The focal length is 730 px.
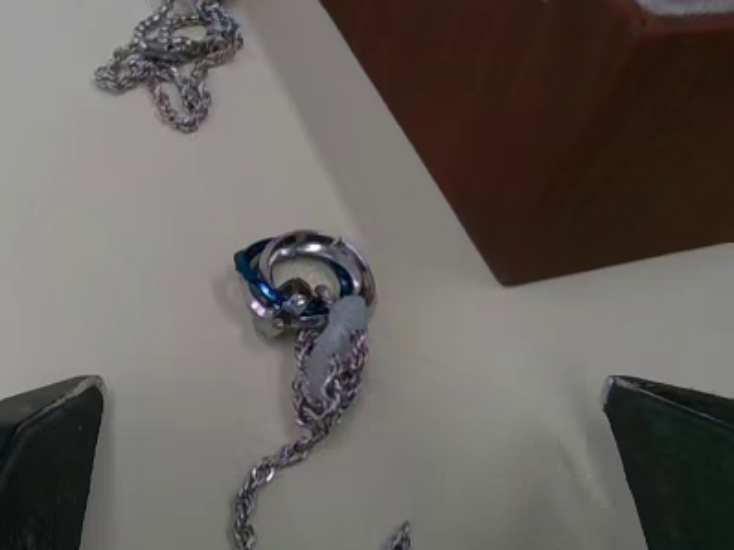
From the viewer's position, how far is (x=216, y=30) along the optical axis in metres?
0.166

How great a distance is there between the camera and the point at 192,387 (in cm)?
10.7

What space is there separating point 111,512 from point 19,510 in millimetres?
29

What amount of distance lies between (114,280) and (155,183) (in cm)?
2.5

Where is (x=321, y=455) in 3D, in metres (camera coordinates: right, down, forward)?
(-0.007, 0.026, 0.104)

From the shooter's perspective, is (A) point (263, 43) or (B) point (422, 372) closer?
(B) point (422, 372)

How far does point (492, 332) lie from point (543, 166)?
2.8 cm

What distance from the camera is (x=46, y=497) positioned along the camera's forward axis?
0.073 m

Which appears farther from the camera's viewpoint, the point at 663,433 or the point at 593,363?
the point at 593,363

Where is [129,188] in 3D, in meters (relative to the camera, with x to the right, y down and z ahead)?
(-0.044, -0.016, 0.133)

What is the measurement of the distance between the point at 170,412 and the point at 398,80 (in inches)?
3.43

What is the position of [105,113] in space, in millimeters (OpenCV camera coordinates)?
(-53, -33, 146)

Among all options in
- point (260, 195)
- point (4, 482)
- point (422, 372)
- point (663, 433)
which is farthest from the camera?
point (260, 195)

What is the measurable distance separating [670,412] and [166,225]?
8.6 centimetres

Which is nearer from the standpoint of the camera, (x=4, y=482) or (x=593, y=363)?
(x=4, y=482)

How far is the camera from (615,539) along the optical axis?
0.342ft

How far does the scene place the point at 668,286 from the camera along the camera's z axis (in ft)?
0.465

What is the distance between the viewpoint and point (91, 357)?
107 millimetres

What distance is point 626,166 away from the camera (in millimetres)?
117

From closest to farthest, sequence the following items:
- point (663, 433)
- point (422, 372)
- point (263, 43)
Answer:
point (663, 433)
point (422, 372)
point (263, 43)

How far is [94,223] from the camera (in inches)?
4.93

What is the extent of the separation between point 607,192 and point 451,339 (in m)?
0.034

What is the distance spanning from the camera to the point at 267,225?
0.133 meters
